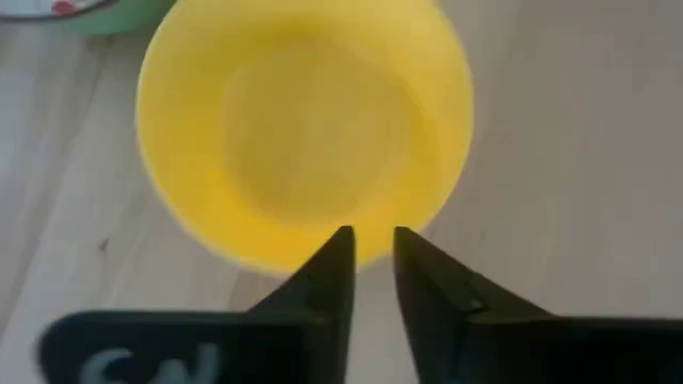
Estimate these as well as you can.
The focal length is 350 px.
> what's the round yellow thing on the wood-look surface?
It's a plain yellow bowl.
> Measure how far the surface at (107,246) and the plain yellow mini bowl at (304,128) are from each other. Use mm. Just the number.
133
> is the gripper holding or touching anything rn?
The gripper's jaws are open with nothing between them, though I can't tell whether they're touching the bowl's rim.
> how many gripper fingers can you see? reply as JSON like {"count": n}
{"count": 2}
